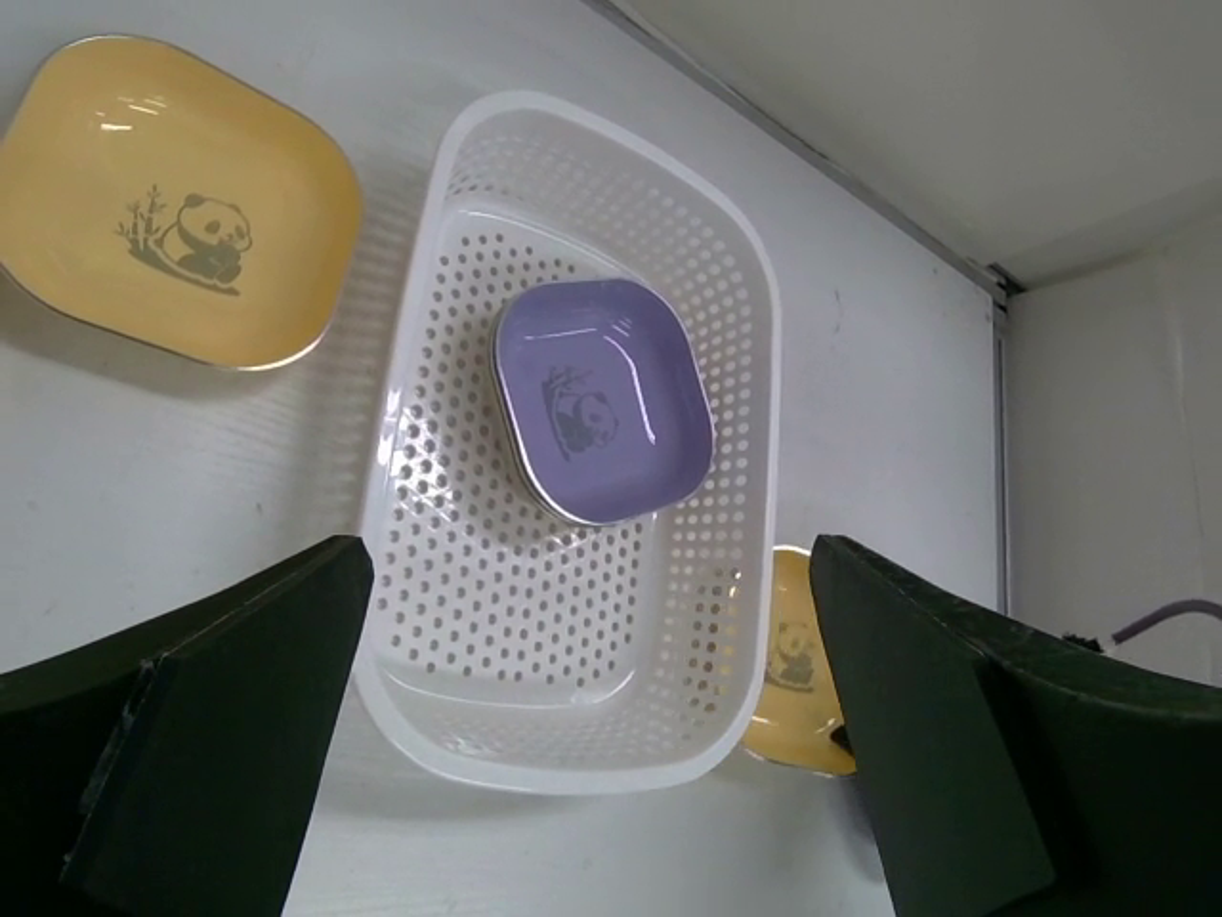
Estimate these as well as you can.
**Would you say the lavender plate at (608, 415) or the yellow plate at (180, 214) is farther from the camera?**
The lavender plate

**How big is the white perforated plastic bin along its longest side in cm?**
Approx. 35.4 centimeters

